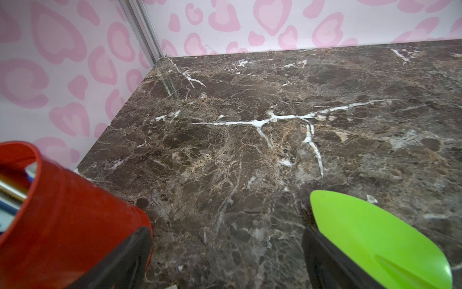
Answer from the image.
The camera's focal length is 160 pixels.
### Distance between end-effector fingertips and the red cup located at x=73, y=222, in millimeters?
approximately 90 mm

